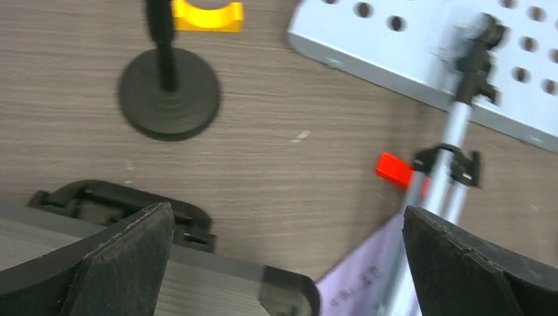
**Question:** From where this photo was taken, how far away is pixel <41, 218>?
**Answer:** approximately 27.1 cm

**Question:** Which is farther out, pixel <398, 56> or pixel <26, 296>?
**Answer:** pixel <398, 56>

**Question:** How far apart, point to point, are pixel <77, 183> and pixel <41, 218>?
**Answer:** approximately 10.4 cm

